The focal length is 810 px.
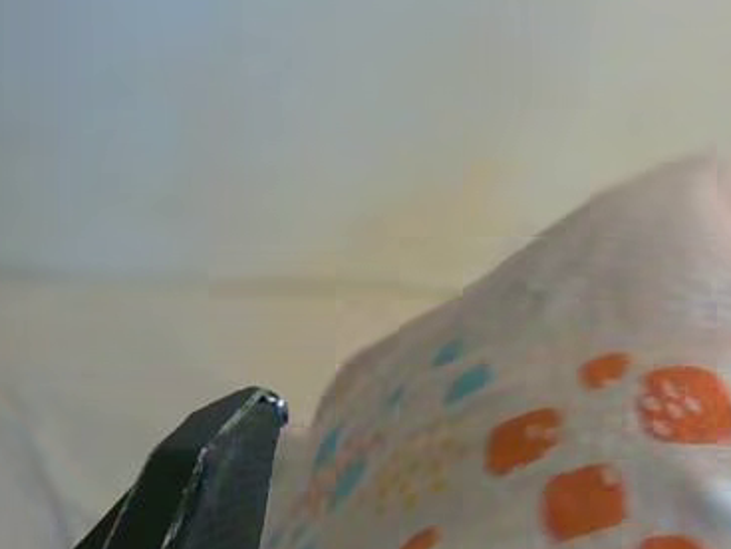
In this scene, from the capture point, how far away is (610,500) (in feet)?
0.623

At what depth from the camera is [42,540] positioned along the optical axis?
1.765 ft

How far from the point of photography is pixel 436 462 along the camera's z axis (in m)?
0.250

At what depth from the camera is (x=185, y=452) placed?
0.087m

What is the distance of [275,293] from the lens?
88.4cm

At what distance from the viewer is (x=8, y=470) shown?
58.3 cm

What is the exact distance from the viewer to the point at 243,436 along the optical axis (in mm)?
98

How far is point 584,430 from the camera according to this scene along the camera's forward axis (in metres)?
0.217

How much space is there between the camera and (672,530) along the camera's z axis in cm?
17.4
